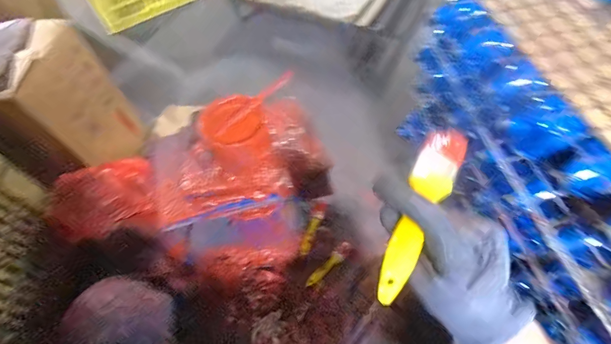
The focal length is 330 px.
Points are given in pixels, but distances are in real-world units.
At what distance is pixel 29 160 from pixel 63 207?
0.132 m

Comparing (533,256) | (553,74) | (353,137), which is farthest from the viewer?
(353,137)

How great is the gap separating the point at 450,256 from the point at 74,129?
41.59 inches

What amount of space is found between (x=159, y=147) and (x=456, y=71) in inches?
26.72

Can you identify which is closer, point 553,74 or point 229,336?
point 553,74

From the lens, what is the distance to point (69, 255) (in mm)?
786

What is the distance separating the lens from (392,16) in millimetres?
1502

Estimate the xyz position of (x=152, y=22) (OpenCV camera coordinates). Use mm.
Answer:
(-950, -928, 2037)

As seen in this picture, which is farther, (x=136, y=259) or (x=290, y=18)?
(x=290, y=18)

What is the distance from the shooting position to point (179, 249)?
2.917ft

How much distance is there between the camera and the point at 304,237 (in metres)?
0.877

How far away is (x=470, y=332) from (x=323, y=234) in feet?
2.141

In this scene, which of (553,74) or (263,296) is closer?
(553,74)

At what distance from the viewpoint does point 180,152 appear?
0.756 m

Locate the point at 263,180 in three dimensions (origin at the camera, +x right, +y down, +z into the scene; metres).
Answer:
(-0.089, 0.018, 0.686)

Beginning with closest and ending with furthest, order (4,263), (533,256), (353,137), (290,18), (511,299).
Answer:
(511,299), (533,256), (4,263), (353,137), (290,18)

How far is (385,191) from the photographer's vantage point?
268mm

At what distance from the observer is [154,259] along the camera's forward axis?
88.0cm

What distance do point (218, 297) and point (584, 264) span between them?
779mm

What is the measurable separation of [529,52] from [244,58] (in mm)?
1538

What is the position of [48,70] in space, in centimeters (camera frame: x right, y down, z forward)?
(-67.2, -26.5, 85.7)

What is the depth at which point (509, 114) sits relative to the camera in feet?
1.655

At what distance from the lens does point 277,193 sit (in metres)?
0.697
